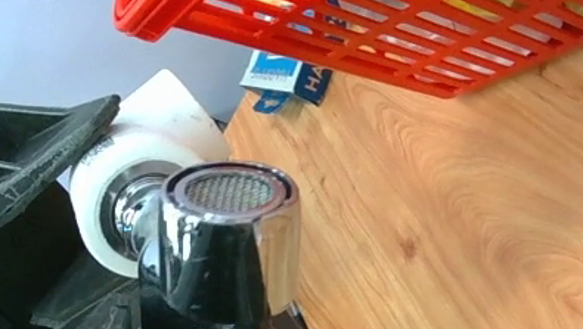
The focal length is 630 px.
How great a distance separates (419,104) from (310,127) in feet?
0.45

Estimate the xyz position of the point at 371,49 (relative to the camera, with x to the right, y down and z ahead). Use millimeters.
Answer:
(46, -68, 400)

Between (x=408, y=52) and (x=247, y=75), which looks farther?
(x=247, y=75)

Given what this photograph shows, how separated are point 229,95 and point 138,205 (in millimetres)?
659

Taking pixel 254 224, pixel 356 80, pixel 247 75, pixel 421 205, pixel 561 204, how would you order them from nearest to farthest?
1. pixel 254 224
2. pixel 561 204
3. pixel 421 205
4. pixel 356 80
5. pixel 247 75

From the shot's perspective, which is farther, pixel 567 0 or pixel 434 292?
pixel 434 292

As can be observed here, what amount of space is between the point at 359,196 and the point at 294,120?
5.70 inches

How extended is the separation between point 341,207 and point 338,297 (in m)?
0.08

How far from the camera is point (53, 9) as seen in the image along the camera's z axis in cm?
67.3

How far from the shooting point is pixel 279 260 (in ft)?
0.38

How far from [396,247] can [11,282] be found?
0.31 meters

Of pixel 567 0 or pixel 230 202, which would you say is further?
pixel 567 0

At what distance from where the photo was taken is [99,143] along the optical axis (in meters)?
0.16

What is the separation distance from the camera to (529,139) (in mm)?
412

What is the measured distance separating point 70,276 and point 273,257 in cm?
13.3

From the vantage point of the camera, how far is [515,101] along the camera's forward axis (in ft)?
1.41

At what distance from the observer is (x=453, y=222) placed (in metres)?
0.44

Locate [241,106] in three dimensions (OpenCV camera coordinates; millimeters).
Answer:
(-61, -66, 751)

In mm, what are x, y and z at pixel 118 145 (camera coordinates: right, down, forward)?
(-43, -5, 156)

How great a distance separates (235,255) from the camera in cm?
11.0

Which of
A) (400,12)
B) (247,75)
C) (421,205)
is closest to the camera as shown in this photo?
(400,12)

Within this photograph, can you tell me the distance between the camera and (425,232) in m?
0.46

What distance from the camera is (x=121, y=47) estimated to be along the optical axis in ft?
2.37
